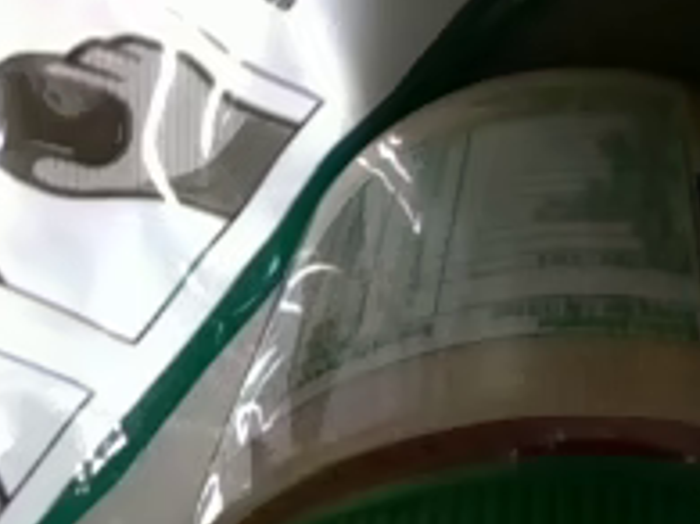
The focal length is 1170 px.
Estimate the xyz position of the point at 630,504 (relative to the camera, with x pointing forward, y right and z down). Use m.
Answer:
(0.065, 0.016, 0.014)

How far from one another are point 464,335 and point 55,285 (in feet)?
0.219

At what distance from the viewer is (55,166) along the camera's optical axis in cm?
12.5

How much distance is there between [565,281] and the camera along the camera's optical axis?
81 millimetres

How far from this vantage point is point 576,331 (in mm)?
76

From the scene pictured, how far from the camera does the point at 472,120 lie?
0.353 ft

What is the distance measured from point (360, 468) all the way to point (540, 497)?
0.012 m

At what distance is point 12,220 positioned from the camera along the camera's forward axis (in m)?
0.129

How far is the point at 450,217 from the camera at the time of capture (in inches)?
3.63

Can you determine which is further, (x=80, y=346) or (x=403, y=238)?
(x=80, y=346)

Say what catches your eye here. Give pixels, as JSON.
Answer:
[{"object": "clear jar", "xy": [551, 288]}]

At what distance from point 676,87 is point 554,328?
41mm

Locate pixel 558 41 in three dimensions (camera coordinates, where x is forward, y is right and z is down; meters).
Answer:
(0.115, 0.021, -0.022)

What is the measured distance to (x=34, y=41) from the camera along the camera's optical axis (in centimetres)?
11.8

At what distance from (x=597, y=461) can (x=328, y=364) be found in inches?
0.95

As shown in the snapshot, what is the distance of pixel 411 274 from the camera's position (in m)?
0.088

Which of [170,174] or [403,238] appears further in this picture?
[170,174]
